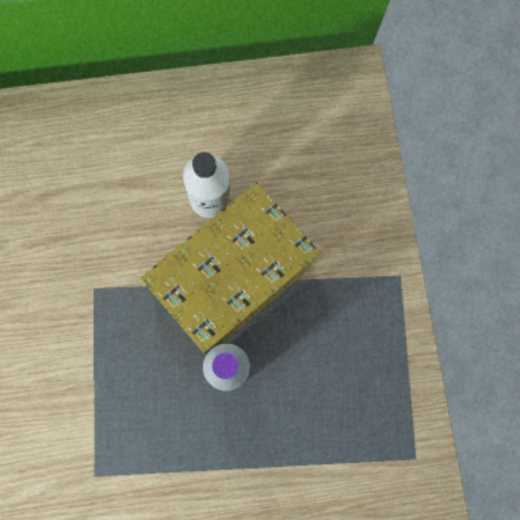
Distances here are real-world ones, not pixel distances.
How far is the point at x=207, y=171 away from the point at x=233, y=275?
13.7cm
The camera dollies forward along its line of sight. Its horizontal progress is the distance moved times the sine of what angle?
12°
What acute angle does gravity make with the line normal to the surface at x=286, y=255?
0°
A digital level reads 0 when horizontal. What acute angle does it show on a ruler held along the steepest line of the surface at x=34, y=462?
0°
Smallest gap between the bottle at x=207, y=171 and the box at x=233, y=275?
1.7cm
